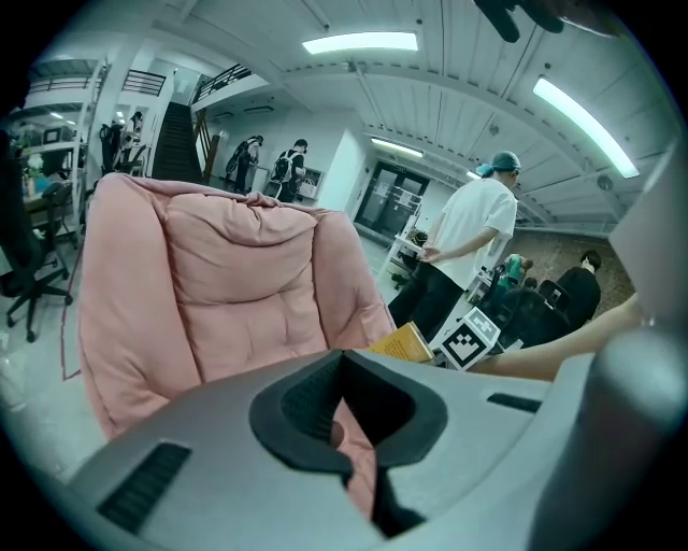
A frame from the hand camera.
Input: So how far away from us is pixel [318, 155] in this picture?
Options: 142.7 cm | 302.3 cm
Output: 302.3 cm
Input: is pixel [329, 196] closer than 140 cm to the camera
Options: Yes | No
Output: No
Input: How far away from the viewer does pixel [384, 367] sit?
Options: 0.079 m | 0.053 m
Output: 0.079 m
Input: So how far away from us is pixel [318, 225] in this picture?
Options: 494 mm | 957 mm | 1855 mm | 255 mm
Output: 494 mm
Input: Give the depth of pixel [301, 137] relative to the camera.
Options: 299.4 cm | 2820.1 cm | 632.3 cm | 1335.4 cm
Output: 299.4 cm
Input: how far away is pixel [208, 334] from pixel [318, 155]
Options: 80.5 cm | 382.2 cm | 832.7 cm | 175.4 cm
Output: 382.2 cm
